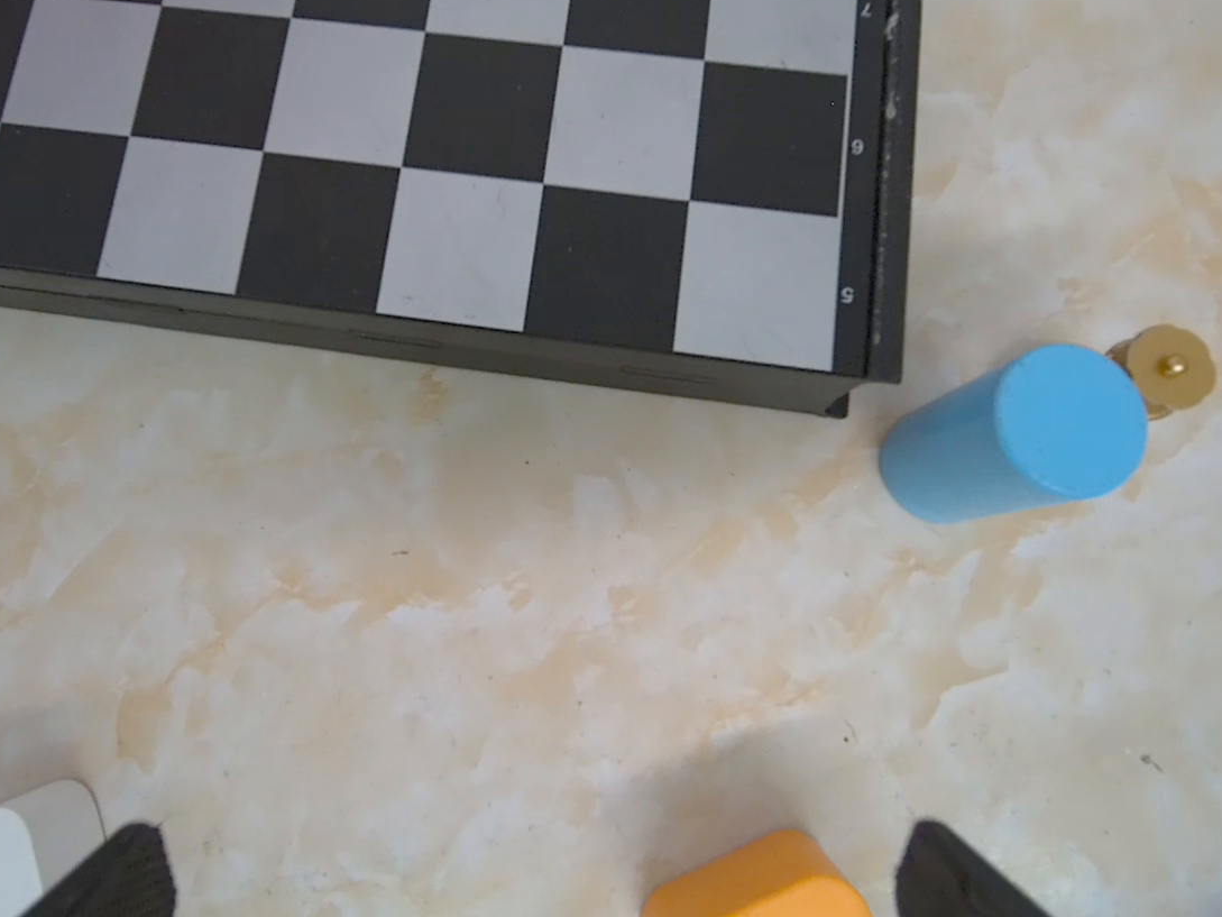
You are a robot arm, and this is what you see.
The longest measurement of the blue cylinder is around 6 cm.
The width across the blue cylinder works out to 3 cm.
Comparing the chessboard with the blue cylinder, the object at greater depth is the chessboard.
